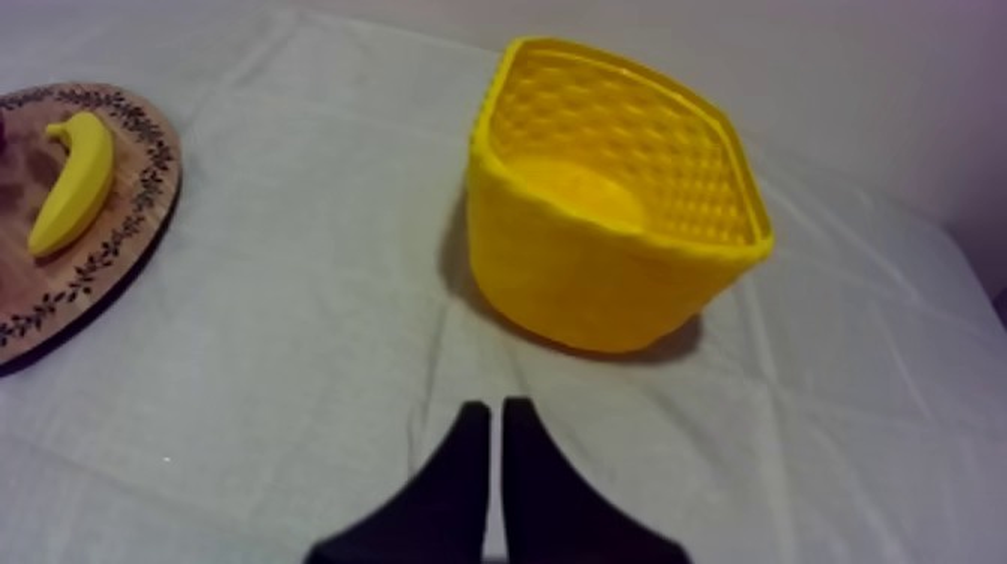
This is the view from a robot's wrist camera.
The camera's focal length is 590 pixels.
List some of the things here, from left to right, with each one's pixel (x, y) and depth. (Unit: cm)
- round wooden tray: [39, 300], 25.3 cm
- yellow banana: [75, 200], 28.2 cm
- yellow basket: [609, 201], 46.2 cm

